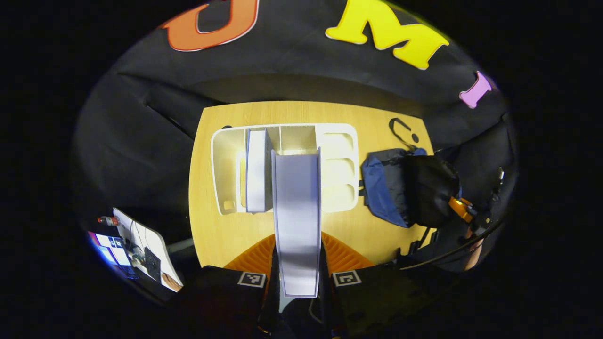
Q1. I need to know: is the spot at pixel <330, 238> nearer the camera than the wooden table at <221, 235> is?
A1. Yes.

